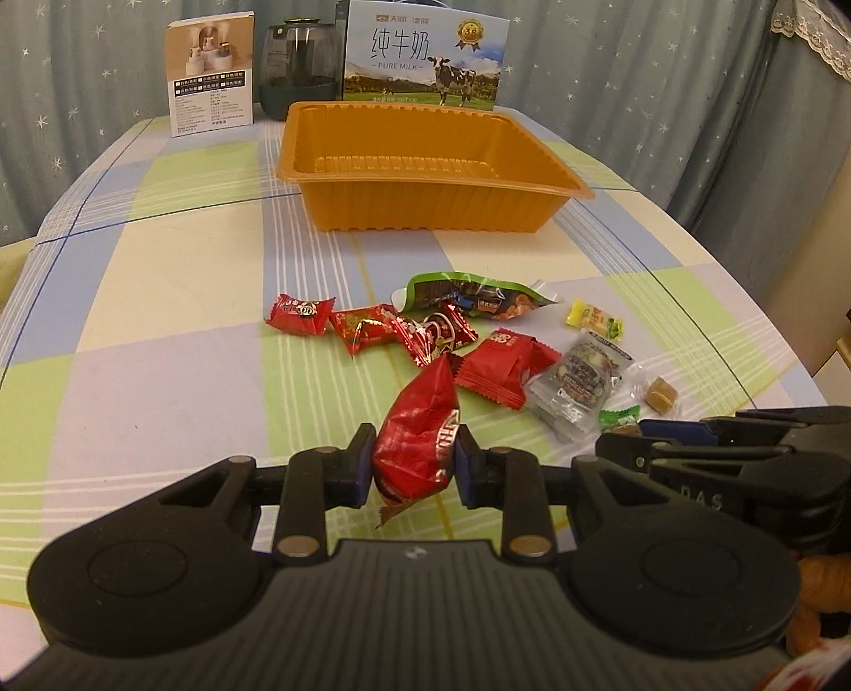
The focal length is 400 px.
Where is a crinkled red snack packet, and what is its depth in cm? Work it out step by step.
Pixel: (418, 441)
Opposite edges: (382, 425), (456, 434)
Span in pixels = sqrt((456 - 382)**2 + (434 - 425)**2) = 75 px
Real span ~ 2.6 cm
Distance from the camera = focal length * real span / span in pixels = 400 * 2.6 / 75 = 13.9 cm
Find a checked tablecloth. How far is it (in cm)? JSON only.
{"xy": [160, 277], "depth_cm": 26.5}
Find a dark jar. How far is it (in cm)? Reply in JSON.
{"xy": [301, 64], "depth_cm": 47.0}
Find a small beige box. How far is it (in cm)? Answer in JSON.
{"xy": [210, 72], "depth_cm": 42.9}
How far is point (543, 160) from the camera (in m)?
0.37
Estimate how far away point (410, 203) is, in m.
0.31
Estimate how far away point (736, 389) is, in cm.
25.9
